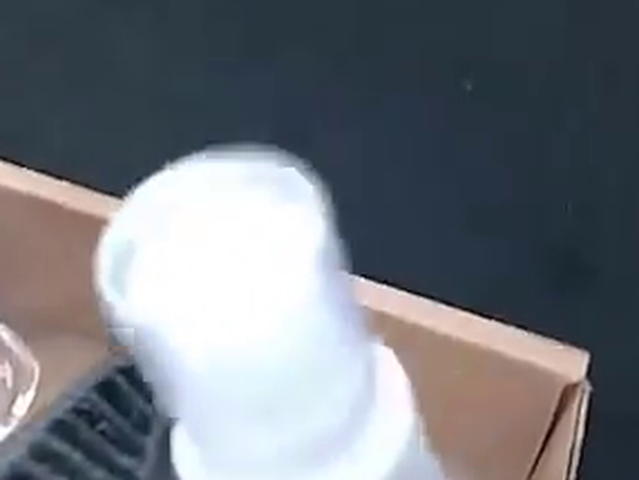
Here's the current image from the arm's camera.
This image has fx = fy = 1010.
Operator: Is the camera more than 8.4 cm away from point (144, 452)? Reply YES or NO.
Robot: YES
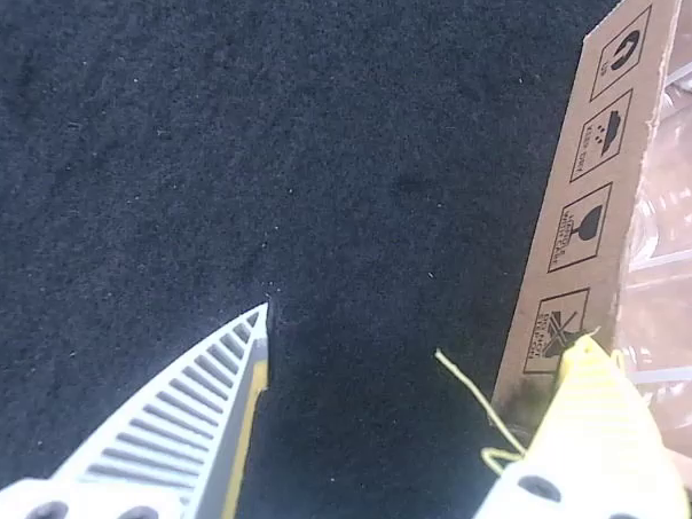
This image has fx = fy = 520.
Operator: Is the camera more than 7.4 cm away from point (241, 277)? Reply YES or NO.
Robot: YES
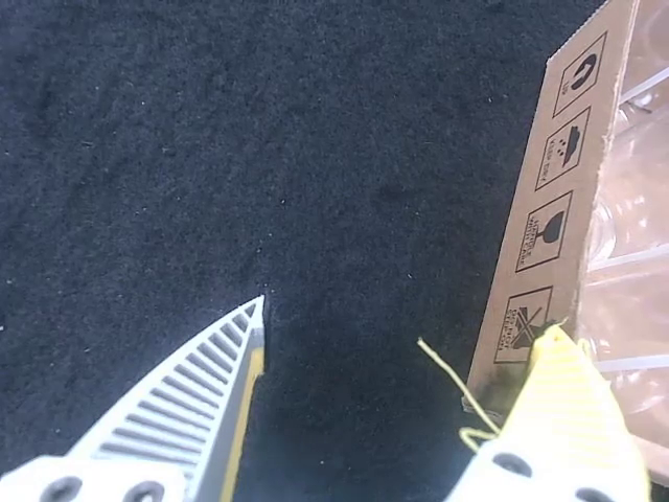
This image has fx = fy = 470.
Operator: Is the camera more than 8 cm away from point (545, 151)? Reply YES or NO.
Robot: YES
